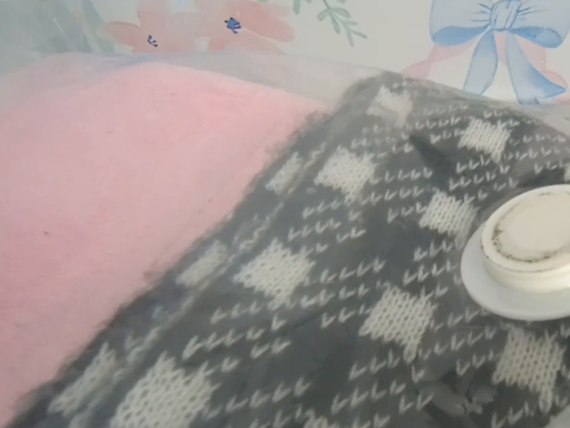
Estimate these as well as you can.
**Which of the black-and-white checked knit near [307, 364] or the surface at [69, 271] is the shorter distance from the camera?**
The black-and-white checked knit near [307, 364].

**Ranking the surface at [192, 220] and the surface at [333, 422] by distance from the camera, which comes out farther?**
The surface at [192, 220].

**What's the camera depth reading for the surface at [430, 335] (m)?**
0.17 m.

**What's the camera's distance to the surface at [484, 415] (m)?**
0.14 m.

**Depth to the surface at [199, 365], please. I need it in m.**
0.18 m.

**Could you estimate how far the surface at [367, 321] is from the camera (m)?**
0.17 m.

